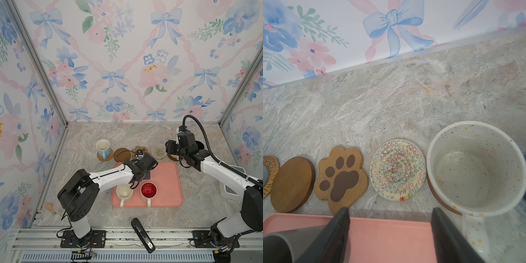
<question>Distance from the end of the fingers to the speckled cup at (475, 168), please. No need to be exact. Spell it out.</question>
<answer>eighteen centimetres</answer>
